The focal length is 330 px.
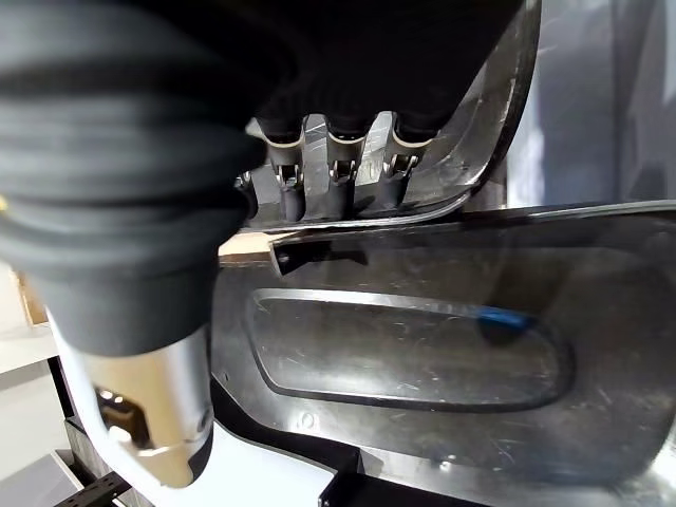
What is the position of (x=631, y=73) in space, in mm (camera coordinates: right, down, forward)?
(143, -91, 150)

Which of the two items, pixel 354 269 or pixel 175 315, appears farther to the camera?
pixel 354 269

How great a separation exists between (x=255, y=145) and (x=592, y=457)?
19.0cm

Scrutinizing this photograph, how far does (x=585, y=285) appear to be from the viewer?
142 millimetres

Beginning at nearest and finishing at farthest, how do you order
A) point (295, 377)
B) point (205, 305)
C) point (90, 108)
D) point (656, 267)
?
point (90, 108), point (205, 305), point (656, 267), point (295, 377)

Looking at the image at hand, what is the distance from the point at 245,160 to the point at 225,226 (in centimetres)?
1.3

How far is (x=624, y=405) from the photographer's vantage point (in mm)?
139

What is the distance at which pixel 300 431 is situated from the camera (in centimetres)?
22.5

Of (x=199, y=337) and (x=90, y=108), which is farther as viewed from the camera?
(x=199, y=337)

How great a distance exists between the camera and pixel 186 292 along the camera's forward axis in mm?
61

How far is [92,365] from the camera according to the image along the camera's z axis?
6.2 cm

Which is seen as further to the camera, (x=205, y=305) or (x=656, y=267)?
(x=656, y=267)

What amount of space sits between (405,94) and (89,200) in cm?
6.9

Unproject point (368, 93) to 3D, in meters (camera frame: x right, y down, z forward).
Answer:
(0.011, -0.041, 0.077)

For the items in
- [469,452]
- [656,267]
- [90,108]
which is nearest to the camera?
[90,108]

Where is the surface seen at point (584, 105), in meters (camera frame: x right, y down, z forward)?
(0.128, -0.080, 0.161)

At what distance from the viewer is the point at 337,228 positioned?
0.558ft

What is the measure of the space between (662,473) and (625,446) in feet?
0.048

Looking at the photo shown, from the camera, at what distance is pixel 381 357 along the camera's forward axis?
0.195 meters

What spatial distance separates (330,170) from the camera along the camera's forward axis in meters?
0.154

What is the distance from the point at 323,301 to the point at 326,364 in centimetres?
4.2

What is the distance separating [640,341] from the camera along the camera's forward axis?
0.440 feet

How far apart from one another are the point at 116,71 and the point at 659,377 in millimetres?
196
